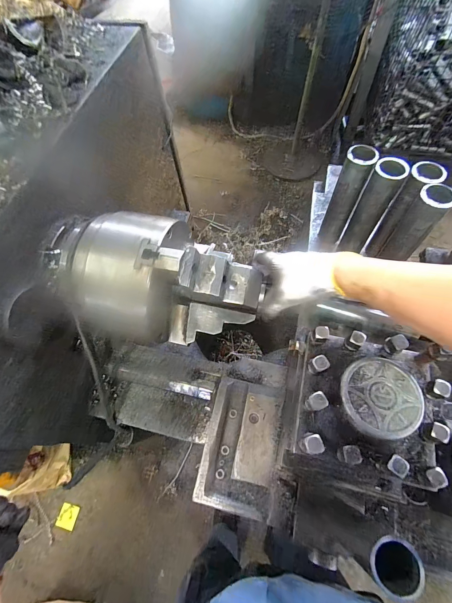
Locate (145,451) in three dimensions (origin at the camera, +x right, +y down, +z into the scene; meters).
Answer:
(-0.359, 0.669, 1.259)

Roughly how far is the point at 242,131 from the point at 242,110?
12.8 cm

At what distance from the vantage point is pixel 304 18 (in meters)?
1.63

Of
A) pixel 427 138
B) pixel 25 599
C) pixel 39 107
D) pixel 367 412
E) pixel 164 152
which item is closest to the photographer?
pixel 367 412

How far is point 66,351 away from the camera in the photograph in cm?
51.7

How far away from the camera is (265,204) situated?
6.001 feet

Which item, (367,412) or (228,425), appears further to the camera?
(228,425)

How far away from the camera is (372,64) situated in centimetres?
159.7

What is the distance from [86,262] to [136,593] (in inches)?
51.80

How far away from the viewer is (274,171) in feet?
6.40

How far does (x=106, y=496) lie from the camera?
1.20 m

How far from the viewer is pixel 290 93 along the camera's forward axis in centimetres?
194.6

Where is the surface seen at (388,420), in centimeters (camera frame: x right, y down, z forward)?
(16.6, 12.1, 28.8)

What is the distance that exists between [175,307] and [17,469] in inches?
14.82

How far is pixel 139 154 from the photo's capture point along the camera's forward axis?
0.64 metres

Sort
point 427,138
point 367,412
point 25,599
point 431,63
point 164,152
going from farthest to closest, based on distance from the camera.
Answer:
point 427,138, point 431,63, point 25,599, point 164,152, point 367,412

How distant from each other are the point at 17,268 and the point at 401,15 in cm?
205.4

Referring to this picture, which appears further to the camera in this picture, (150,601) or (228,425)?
(150,601)

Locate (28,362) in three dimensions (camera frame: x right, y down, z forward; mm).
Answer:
(-308, 95, 442)

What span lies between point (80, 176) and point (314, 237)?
45.5 centimetres

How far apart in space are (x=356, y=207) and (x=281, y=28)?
1916 millimetres

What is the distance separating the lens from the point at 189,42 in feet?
5.96

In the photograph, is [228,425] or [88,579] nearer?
[228,425]
